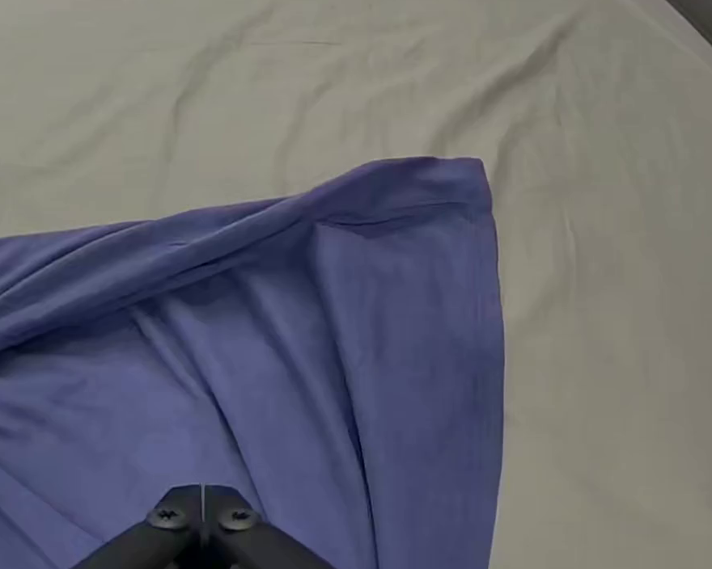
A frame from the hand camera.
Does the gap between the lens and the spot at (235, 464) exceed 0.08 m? yes
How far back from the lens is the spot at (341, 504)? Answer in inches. 8.1 in
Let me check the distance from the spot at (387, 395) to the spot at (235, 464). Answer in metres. 0.085 m
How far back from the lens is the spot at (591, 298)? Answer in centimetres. 29.3 cm
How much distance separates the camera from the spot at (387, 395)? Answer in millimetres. 240 mm
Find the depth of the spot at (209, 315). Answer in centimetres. 25.5 cm
